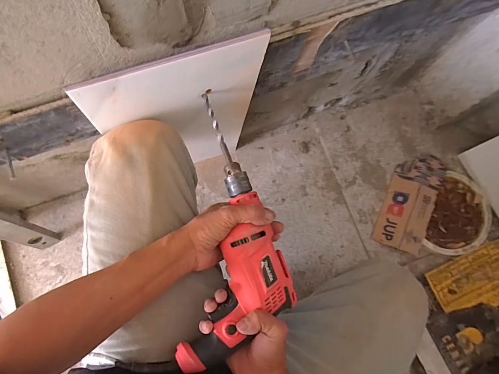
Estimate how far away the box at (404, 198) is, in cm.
70.4
